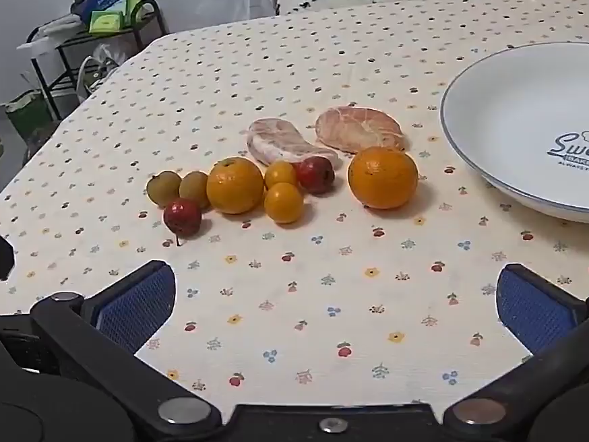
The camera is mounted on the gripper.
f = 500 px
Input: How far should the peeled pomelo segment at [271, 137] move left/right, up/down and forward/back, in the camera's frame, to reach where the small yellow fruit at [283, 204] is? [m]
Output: Right 0.015 metres / down 0.043 metres / back 0.065 metres.
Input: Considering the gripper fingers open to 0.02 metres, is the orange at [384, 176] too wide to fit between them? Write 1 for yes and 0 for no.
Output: 1
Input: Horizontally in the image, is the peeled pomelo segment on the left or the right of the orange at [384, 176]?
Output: Left.
